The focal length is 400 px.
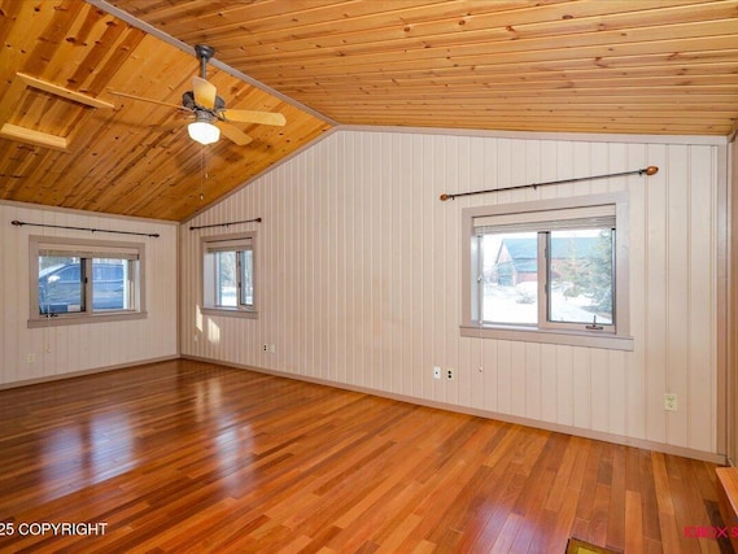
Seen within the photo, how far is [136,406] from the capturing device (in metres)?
4.22

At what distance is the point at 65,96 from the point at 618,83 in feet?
13.3

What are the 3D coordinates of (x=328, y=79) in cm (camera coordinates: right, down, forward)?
(-33, -161, 328)

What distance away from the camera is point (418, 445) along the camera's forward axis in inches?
126

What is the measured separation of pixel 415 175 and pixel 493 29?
2241mm

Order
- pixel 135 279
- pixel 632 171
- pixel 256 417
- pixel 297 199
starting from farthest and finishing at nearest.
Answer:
pixel 135 279
pixel 297 199
pixel 256 417
pixel 632 171

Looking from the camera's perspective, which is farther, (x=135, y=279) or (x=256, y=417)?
(x=135, y=279)

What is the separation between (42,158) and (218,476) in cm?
378

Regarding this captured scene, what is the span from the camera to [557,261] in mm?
3579

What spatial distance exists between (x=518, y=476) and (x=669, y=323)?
166 cm

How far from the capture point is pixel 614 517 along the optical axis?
2.21 m

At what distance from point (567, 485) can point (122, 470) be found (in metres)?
3.01

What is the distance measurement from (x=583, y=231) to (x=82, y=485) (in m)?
4.18

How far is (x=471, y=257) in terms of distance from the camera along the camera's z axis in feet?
12.8

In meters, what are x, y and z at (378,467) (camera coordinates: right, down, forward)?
(0.07, 1.35, 2.84)

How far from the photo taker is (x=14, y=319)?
198 inches

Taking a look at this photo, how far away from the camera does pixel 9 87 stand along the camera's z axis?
3.08 meters

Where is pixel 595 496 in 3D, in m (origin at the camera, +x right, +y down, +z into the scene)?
(1.40, 1.35, 2.42)

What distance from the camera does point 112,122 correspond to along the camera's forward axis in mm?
3826

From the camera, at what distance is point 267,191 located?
564 centimetres

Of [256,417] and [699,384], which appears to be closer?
[699,384]

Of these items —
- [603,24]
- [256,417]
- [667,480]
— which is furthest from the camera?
[256,417]

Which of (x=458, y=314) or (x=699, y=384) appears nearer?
(x=699, y=384)
